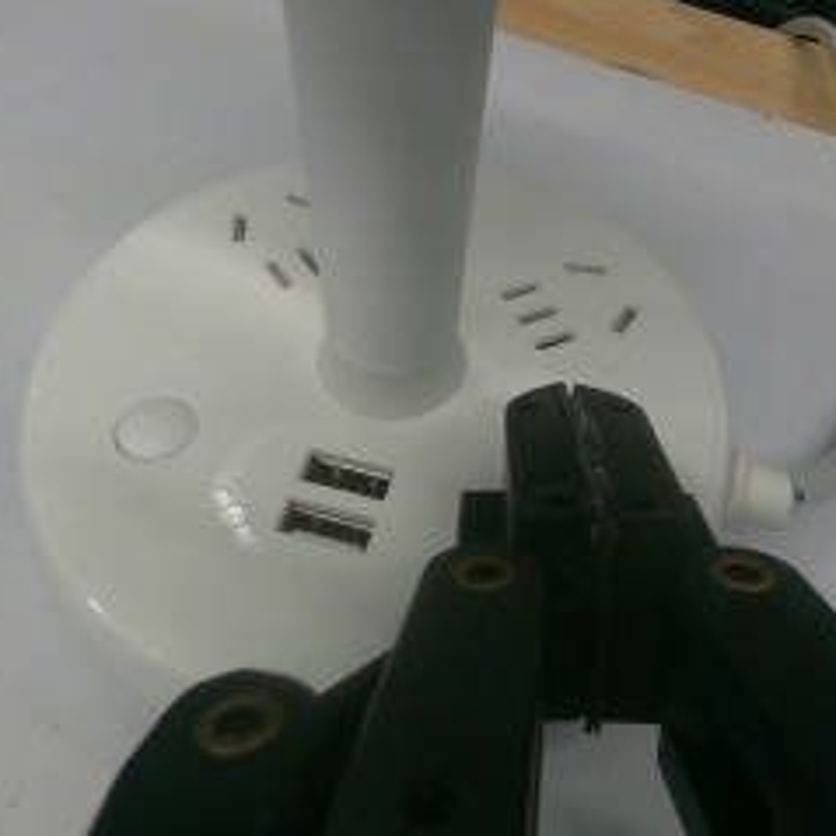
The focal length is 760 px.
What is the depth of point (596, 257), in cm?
15.0
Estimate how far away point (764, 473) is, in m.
0.13
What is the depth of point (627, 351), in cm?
13.5
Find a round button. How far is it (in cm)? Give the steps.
Pixel: (155, 424)
Edges: (113, 428), (197, 428)
Apparent size = 197 - 113 = 84 px
Actual size ≈ 1.3 cm
Distance = focal length × actual size / apparent size = 760 × 1.3 / 84 = 11.8 cm
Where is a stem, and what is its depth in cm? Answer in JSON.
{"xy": [390, 190], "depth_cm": 8.9}
